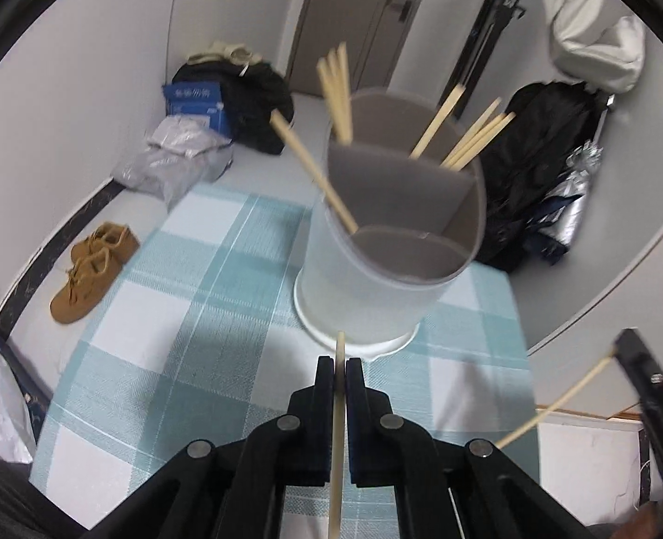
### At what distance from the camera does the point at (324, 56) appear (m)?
~1.896 m

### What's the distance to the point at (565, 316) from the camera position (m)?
~0.342 m

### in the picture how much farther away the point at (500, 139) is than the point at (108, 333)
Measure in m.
~0.198 m

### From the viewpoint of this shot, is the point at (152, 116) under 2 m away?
Yes

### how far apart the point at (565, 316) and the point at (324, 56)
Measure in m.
~2.450 m

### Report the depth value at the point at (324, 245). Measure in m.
~0.192 m

